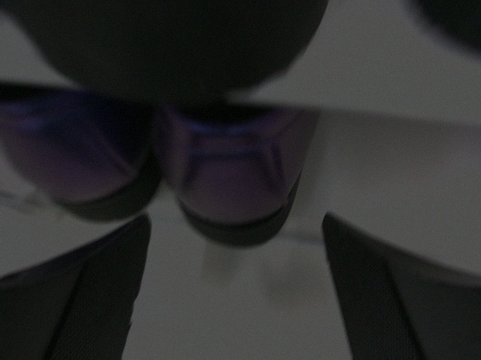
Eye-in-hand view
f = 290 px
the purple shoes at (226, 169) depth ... 123 millimetres
